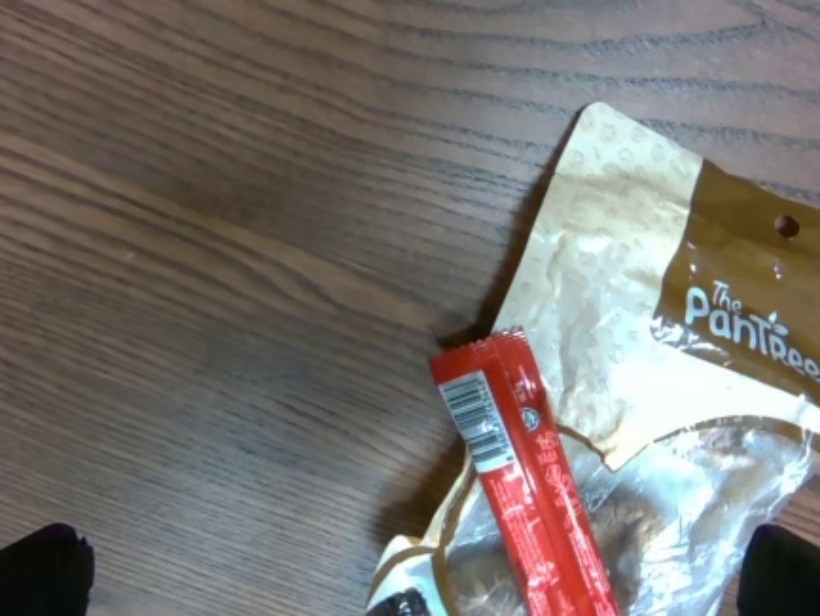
Operator: Rotate the picture 90 degrees anticlockwise: which edge, top or bottom, is the beige snack pouch now closer to?
Robot: Top.
Operator: Would cropping away the right half of this picture keep the beige snack pouch in view?
Robot: No.
